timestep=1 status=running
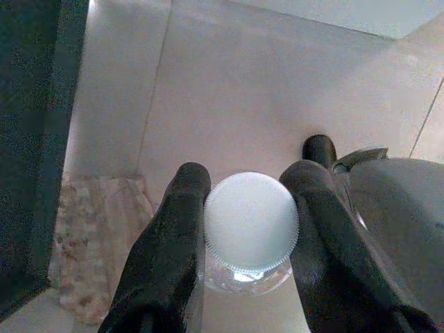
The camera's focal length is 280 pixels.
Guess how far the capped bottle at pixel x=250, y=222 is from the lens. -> 0.080 m.
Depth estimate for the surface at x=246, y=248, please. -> 0.078 m.
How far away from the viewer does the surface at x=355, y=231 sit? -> 0.064 m.
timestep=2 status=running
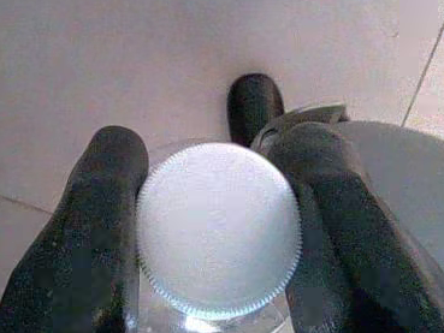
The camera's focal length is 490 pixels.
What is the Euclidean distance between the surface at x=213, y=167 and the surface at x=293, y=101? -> 0.548 m.
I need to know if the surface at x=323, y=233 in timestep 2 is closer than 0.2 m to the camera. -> Yes.
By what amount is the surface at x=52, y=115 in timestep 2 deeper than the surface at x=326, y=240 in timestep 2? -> 0.548 m.
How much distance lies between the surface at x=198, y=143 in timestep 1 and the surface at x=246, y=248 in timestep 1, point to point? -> 0.569 m.
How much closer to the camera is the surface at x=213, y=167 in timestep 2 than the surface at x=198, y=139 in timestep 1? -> 0.556 m.
